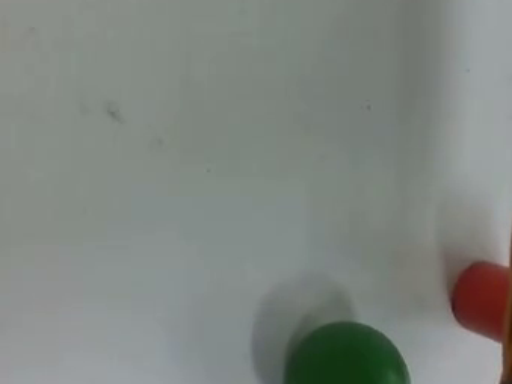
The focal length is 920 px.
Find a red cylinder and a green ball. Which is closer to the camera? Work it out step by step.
Red cylinder: at (481, 292), depth ~ 35.2 cm
Green ball: at (346, 375), depth ~ 30.7 cm
Comparison: 30.7 < 35.2
Closer: green ball
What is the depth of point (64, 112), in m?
0.29
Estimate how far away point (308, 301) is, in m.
0.33
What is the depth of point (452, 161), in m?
0.36
